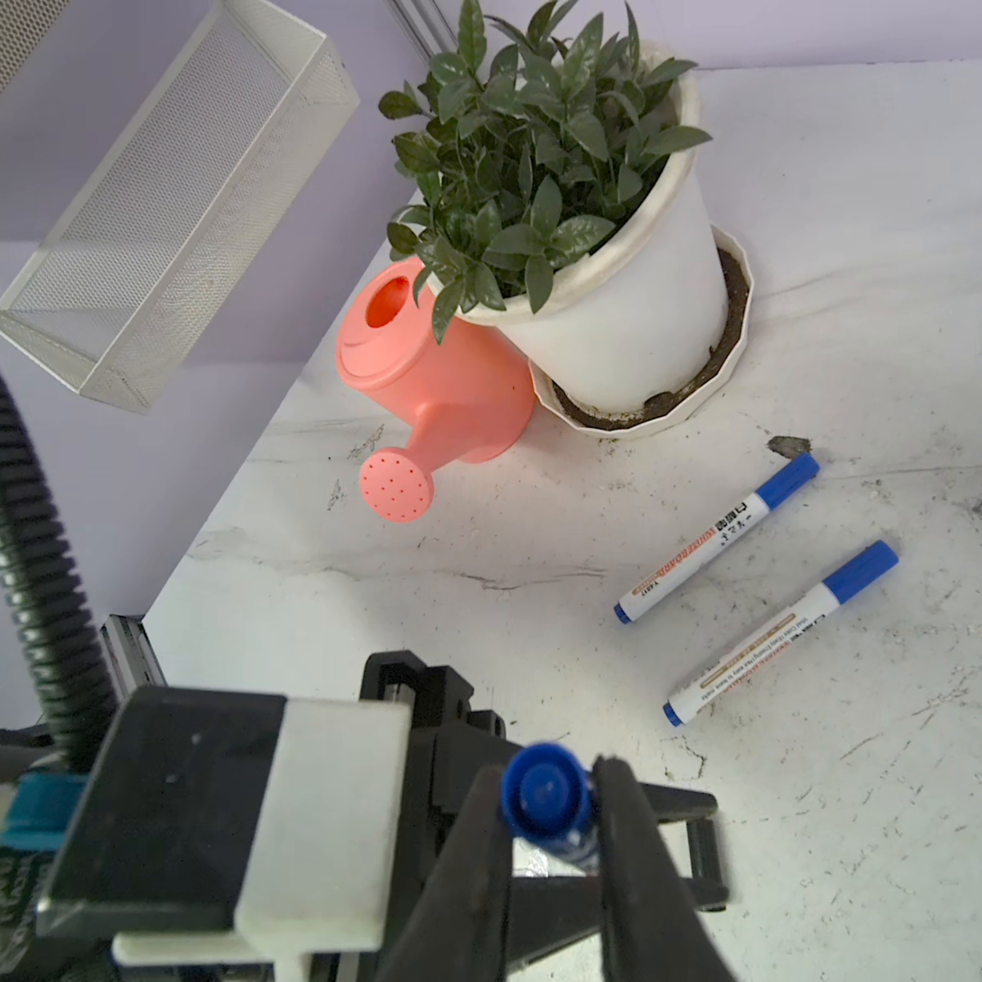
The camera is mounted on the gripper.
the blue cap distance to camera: 0.08 metres
